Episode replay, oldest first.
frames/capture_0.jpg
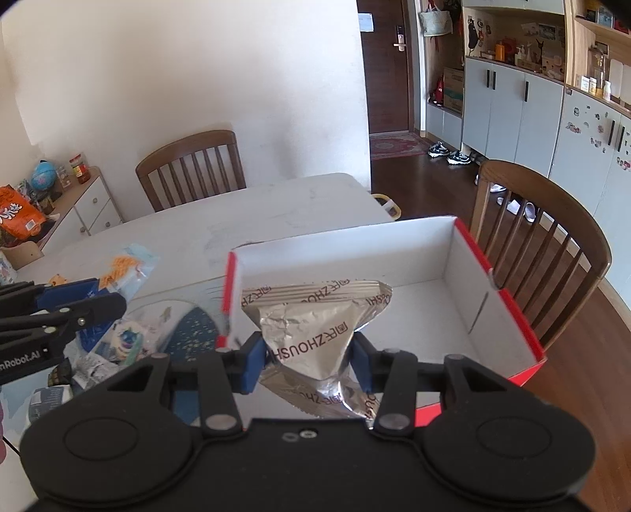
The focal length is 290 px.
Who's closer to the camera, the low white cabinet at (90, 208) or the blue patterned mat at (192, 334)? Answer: blue patterned mat
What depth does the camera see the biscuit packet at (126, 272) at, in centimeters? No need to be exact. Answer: 18
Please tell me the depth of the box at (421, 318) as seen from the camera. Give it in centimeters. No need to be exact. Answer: 35
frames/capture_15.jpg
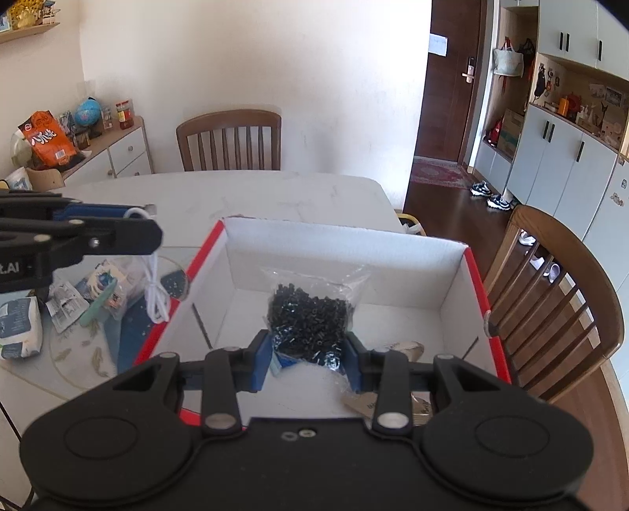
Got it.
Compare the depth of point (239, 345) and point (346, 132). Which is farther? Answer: point (346, 132)
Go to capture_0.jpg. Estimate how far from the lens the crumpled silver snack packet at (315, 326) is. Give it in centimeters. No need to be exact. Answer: 14
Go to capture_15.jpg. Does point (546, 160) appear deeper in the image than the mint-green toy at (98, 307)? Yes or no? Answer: yes
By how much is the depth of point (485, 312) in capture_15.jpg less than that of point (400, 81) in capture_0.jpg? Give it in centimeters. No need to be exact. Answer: 230
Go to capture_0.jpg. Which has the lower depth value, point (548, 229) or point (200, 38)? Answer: point (200, 38)
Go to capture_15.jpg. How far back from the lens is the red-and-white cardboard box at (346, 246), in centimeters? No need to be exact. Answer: 31
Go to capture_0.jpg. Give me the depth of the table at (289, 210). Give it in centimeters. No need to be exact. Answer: 58
